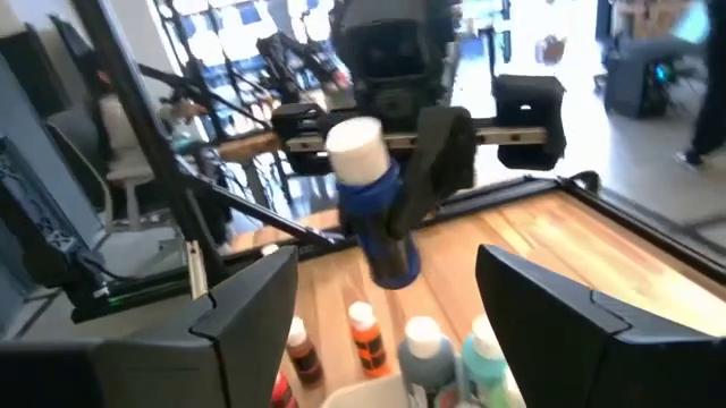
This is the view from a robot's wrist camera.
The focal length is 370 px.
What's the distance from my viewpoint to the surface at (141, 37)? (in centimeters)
306.7 cm
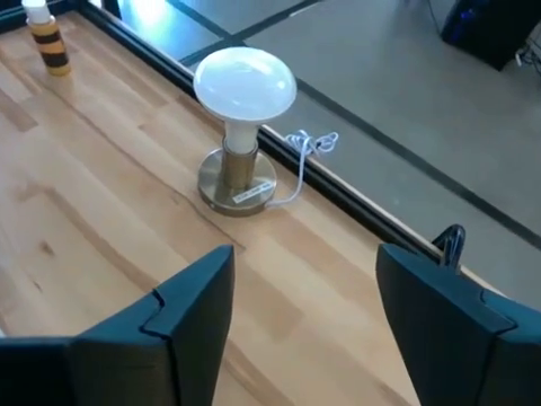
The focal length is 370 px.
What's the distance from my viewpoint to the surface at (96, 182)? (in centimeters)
44.7 cm
